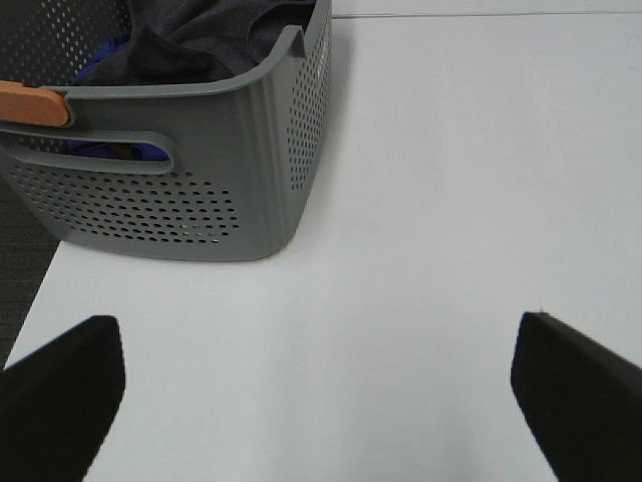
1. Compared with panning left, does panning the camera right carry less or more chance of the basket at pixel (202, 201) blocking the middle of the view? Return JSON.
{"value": "less"}
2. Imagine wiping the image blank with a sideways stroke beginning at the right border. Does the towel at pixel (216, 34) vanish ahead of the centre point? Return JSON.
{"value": "no"}
